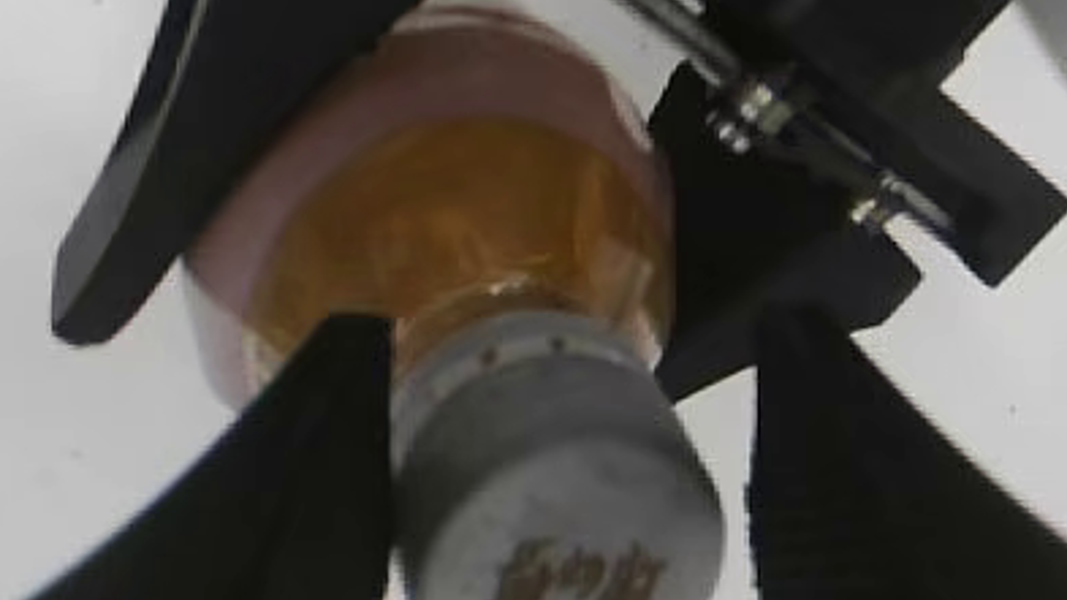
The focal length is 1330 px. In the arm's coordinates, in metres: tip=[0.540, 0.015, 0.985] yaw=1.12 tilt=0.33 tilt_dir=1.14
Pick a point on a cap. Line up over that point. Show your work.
Cap: at (555, 541)
Going straight down, the gripper lands at: (583, 417)
Offset right in the picture ≈ -0.006 m
Offset up in the picture ≈ -0.004 m
Picture right, in the arm's axes = (cos(yaw), sin(yaw)) = (cos(1.12), sin(1.12)) = (0.436, 0.900)
Picture up, in the arm's axes = (-sin(yaw), cos(yaw)) = (-0.900, 0.436)
Move = offset right × picture right + offset up × picture up = -0.006 × (0.436, 0.900) + (-0.004) × (-0.900, 0.436) = (0.001, -0.007) m
New position = tip + move = (0.540, 0.015) + (0.001, -0.007) = (0.541, 0.008) m
Length of the move = √(0.001² + (-0.007)²) = 0.007 m
Lined up before the move (within 0.02 m)? 0.007 < 0.02, so yes
